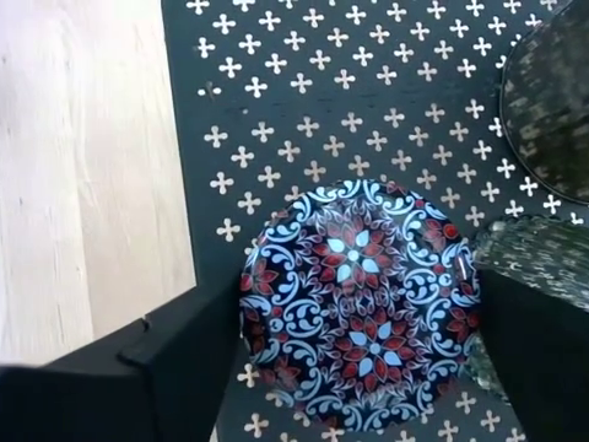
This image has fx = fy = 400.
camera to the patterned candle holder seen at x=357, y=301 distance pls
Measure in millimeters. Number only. 96
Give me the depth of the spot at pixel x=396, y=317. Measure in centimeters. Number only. 9.6
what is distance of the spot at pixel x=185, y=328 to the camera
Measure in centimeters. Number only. 7.2
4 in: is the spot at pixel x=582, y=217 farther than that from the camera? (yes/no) Yes
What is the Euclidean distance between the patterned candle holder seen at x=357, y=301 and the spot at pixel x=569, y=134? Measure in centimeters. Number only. 9.0
